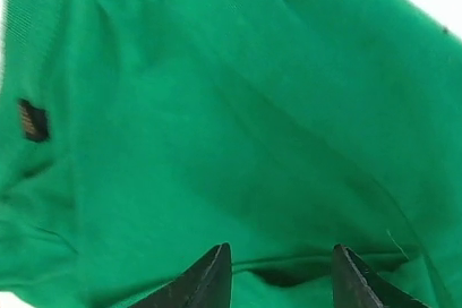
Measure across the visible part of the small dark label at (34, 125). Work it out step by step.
Real size ≈ 1.5 cm
Edge pixels: (32, 105), (36, 142)
Size in the image = √((36 − 32)² + (142 − 105)²) = 37 px
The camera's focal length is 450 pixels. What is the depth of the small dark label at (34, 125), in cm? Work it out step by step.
Distance from the camera = focal length × real size / size in the image = 450 × 1.5 / 37 = 18.2 cm
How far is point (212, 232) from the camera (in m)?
0.174
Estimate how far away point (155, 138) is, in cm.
15.9
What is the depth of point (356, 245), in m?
0.157
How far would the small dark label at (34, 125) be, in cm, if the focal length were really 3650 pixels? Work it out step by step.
Distance from the camera = focal length × real size / size in the image = 3650 × 1.5 / 37 = 148.0 cm
